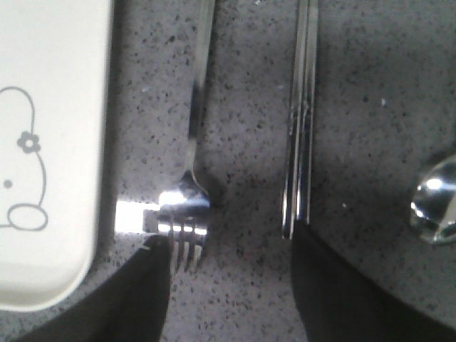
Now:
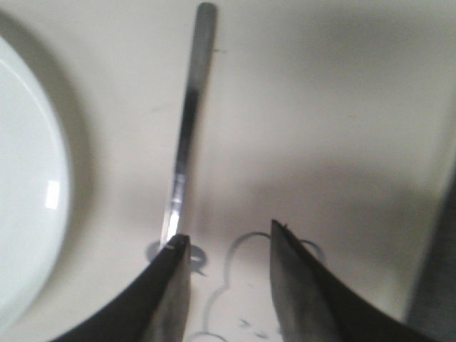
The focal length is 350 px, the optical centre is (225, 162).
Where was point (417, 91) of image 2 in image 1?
out of view
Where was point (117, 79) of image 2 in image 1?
out of view
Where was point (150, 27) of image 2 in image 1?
out of view
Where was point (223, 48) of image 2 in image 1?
out of view
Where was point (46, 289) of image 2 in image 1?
out of view
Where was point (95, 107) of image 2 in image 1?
out of view
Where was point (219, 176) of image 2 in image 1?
out of view
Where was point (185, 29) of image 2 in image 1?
out of view
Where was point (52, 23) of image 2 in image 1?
out of view
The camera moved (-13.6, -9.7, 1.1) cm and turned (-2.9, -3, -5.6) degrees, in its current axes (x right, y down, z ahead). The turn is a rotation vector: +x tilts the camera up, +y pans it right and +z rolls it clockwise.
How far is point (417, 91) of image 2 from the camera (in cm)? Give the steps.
Same point in image 1: out of view, so can't triangulate
Estimated depth ≈ 16.3 cm
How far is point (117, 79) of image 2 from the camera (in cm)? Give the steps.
Same point in image 1: out of view, so can't triangulate
Estimated depth ≈ 17.2 cm
